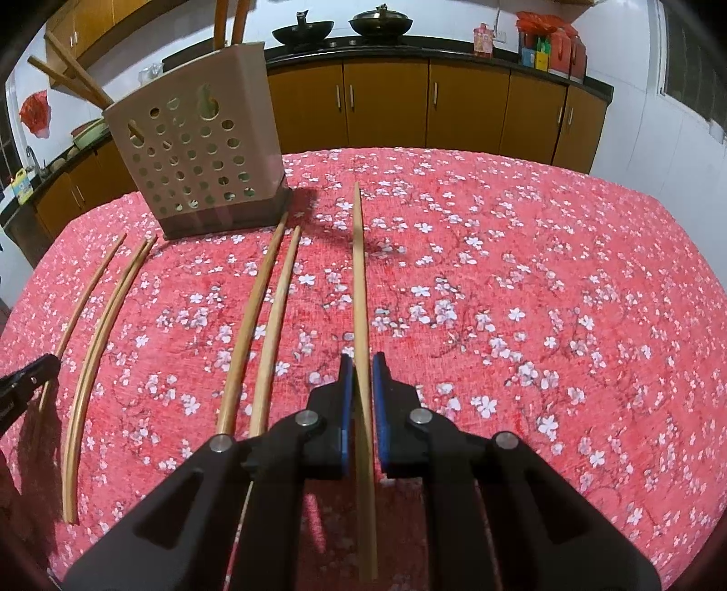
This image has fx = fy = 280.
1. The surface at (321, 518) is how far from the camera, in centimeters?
8.7 cm.
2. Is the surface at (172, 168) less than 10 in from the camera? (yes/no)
Yes.
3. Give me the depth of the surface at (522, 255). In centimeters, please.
18.0 cm.
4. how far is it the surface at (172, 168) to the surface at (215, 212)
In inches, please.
2.2 in.
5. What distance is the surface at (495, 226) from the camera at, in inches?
7.9 in.
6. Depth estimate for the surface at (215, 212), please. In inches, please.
8.0 in.
